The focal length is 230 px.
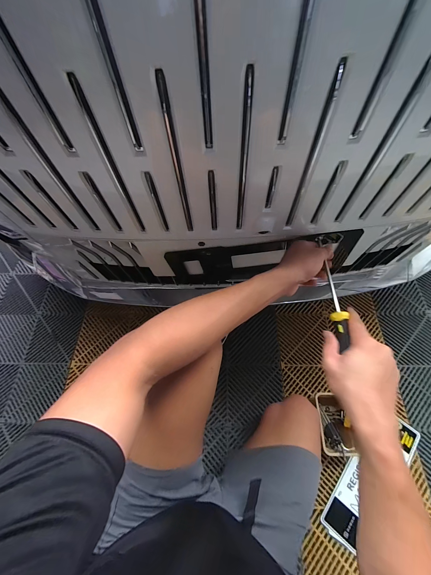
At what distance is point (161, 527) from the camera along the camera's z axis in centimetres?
33.8

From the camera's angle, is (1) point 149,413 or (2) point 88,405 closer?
(2) point 88,405

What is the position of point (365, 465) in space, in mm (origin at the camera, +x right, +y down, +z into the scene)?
(182, 217, 276)

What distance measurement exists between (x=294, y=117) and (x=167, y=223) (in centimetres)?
22.5

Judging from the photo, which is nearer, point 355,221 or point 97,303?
point 355,221

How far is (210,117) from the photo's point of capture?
0.793ft

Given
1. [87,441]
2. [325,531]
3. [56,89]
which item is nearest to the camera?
[87,441]

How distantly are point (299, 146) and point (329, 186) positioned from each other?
8.5cm

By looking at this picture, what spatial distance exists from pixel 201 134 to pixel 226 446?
2.706ft

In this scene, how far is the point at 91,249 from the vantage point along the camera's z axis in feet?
1.667

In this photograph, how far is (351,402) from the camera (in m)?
0.283

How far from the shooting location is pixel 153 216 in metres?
0.366

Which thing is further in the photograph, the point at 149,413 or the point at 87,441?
the point at 149,413

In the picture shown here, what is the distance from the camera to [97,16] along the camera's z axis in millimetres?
183

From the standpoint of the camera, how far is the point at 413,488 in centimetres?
25.2

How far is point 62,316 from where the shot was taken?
943 mm

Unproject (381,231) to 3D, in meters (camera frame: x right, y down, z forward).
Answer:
(0.320, -0.108, 0.435)

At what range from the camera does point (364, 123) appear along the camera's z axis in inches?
9.93

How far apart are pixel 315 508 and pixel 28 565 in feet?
2.683

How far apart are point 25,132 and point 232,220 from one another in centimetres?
28.1

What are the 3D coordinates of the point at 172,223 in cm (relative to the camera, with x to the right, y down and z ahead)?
(-7.2, -10.8, 38.0)

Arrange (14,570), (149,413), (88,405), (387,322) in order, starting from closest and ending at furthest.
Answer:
(14,570) → (88,405) → (149,413) → (387,322)
